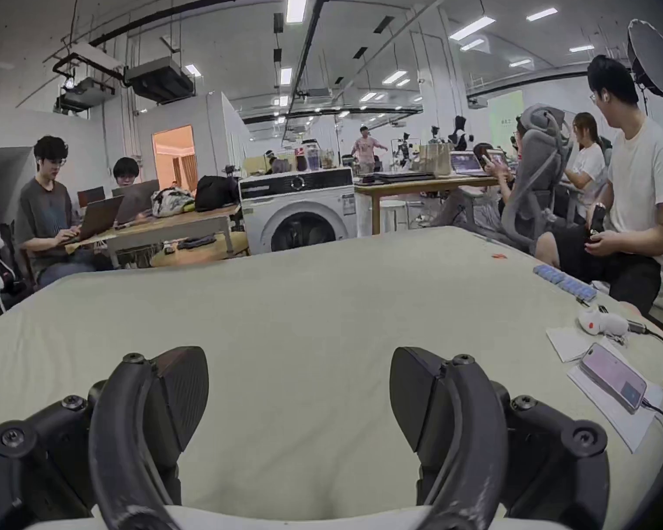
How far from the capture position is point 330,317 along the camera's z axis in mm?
511

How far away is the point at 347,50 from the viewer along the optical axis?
20.717 feet

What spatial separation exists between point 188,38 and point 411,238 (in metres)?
7.420

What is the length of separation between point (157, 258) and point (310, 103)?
779.4 centimetres

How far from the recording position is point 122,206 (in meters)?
1.054

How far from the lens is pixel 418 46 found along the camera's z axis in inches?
179.97

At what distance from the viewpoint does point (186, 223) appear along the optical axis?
0.924 m

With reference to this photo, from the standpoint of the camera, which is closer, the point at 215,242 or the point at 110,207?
the point at 110,207

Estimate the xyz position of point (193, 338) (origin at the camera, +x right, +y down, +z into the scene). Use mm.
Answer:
(-278, 160, 447)

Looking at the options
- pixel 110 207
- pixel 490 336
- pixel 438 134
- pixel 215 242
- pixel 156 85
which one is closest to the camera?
pixel 490 336

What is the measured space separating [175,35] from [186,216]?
21.979ft

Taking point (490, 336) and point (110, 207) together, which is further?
point (110, 207)

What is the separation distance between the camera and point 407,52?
17.032 ft

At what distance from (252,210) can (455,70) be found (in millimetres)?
6921

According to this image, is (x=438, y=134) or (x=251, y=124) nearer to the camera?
(x=438, y=134)

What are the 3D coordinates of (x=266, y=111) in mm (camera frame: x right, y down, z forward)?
(-2025, -5034, 6863)

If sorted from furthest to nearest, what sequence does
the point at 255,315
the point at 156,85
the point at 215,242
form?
the point at 156,85, the point at 215,242, the point at 255,315

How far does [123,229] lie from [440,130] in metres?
6.506

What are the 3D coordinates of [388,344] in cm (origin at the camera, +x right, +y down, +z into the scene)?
(10.1, 13.9, 41.7)

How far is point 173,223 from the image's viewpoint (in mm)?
926

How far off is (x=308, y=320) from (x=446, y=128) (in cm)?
652.7

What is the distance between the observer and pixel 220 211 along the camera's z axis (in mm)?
1013

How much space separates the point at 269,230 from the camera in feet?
4.003
